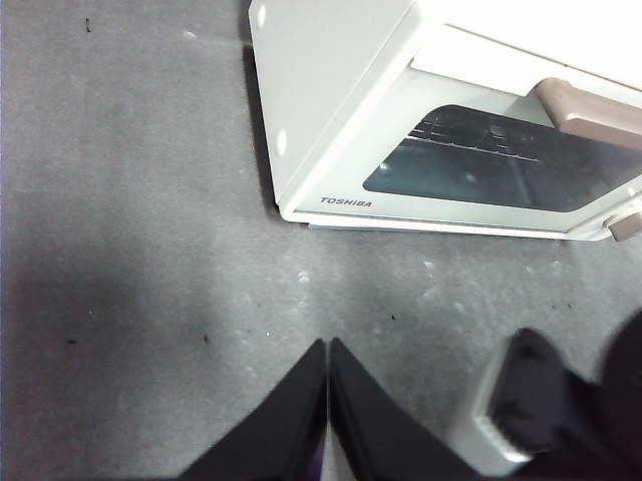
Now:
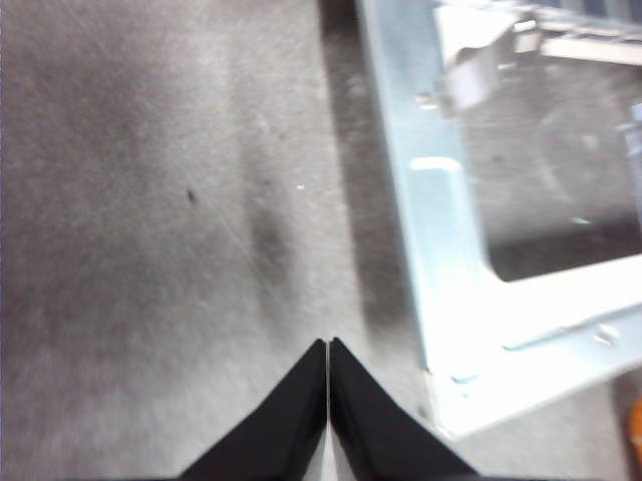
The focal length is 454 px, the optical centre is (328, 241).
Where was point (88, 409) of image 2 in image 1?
[141, 457]
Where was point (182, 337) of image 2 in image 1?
[195, 419]
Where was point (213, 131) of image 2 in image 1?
[220, 303]
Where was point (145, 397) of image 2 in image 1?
[172, 453]
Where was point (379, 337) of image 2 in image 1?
hidden
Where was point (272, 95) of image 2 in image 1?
[254, 283]
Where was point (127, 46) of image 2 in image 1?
[180, 262]
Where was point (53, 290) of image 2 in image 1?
[130, 388]
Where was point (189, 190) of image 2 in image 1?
[205, 335]
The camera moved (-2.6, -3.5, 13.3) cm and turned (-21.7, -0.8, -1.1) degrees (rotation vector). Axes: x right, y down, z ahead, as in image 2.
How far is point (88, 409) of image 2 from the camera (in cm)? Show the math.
In image 1: (141, 457)
Lens distortion: small
Corrected for the turn = (141, 457) rotated by (21.7, 0.8, 1.1) degrees = (163, 267)
Shift in y = 267 - 409 = -142 px
Pixels from centre = 267 - 241 = 26 px
Depth = (focal length * move down - pixels from centre * move ahead) / shift = (454 * (-3.5) - 26 * 13.3) / (-142) = (-1589 - 345.8) / (-142) = -1934.8 / (-142) = 13.6 cm
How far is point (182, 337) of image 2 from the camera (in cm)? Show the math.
In image 1: (195, 419)
Lens distortion: small
Corrected for the turn = (195, 419) rotated by (21.7, 0.8, 1.1) degrees = (209, 236)
Shift in y = 236 - 337 = -101 px
Pixels from centre = 236 - 241 = -5 px
Depth = (focal length * move down - pixels from centre * move ahead) / shift = (454 * (-3.5) - (-5) * 13.3) / (-101) = (-1589 - (-66.5)) / (-101) = -1522.5 / (-101) = 15.1 cm
